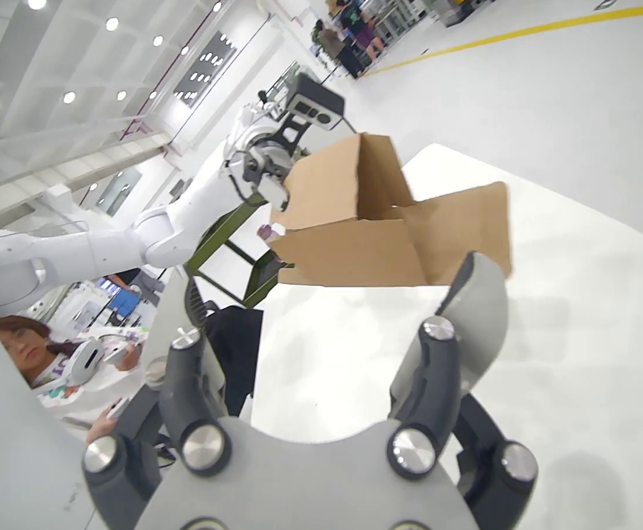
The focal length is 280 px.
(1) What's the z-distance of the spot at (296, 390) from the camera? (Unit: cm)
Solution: That's 48.0 cm.
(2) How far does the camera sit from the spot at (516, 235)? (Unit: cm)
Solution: Approximately 34.2 cm.
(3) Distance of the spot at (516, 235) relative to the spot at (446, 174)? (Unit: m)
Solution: About 0.199 m, straight-line.
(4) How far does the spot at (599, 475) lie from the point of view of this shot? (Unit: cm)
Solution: Around 17.8 cm.
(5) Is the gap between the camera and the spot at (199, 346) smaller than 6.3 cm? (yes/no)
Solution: no
